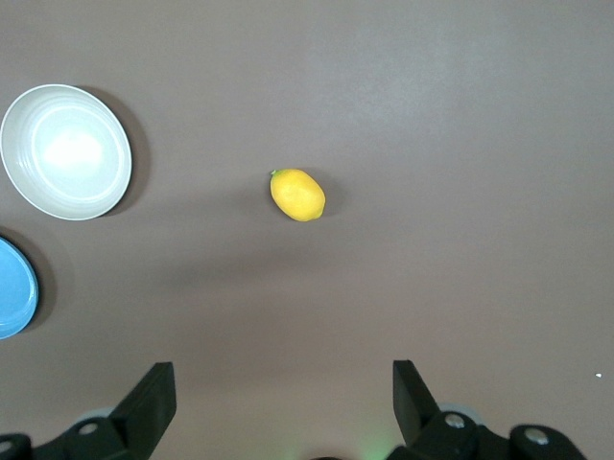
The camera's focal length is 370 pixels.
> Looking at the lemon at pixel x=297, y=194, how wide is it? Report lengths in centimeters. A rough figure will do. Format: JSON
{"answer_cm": 7}
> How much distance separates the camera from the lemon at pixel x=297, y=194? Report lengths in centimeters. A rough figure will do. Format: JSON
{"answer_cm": 51}
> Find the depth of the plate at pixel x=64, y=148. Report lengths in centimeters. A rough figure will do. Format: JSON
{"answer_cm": 57}
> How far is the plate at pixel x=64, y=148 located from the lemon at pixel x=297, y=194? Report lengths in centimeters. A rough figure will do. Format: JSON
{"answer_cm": 37}
